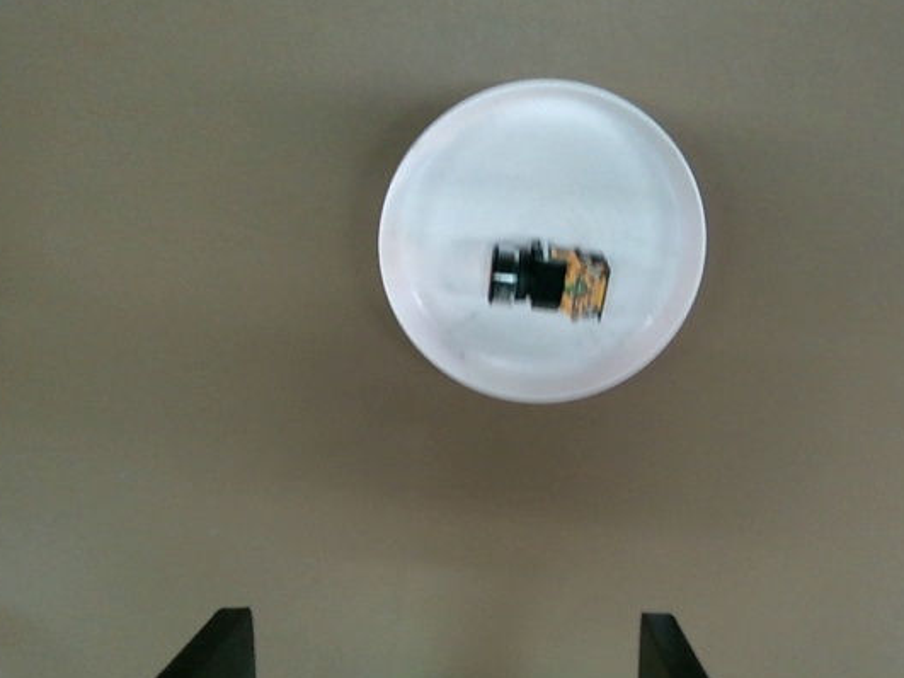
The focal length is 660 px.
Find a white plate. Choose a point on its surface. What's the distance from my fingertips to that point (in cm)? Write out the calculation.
Where the fingertips would meet: at (453, 629), depth ~ 16.4 cm
White plate: at (557, 160), depth ~ 36.1 cm
Forward = object depth - fingertip depth = 36.1 - 16.4 = 19.7 cm
Right of the fingertips ~ 4.4 cm
Down from the fingertips ~ -18.5 cm
Distance = sqrt(forward**2 + right**2 + down**2) = sqrt(19.7**2 + 4.4**2 + (-18.5)**2) = 27.4 cm
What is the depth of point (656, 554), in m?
0.491
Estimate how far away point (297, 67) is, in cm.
34.9
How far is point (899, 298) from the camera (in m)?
0.393
